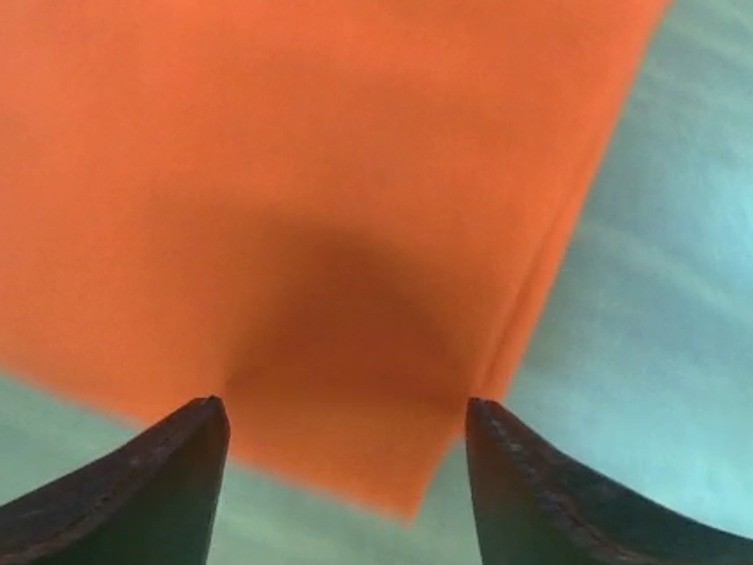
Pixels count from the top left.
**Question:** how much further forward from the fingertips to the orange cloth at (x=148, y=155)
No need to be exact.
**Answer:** 6 centimeters

